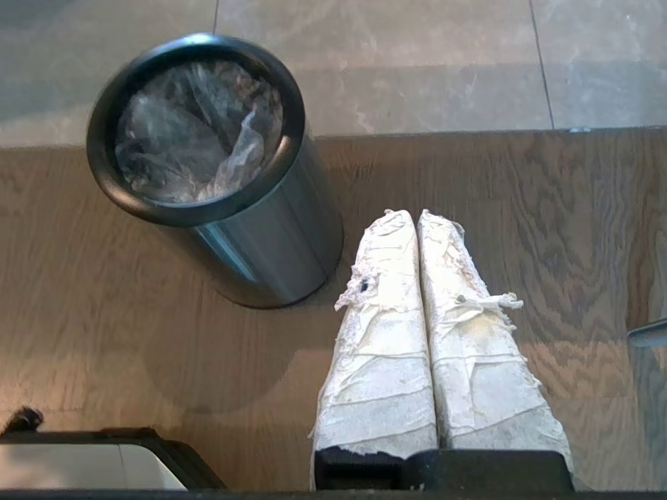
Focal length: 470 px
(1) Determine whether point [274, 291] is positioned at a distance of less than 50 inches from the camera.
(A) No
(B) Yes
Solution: B
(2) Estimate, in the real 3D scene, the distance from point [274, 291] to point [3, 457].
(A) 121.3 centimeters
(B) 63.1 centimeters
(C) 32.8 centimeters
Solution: C
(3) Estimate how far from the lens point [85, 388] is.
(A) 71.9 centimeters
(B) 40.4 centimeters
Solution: A
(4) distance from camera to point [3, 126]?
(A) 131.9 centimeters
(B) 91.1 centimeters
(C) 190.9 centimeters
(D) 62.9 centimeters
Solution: B
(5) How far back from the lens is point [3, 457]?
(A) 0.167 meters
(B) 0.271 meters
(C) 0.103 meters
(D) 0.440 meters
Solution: D
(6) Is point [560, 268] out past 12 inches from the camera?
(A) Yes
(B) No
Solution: A
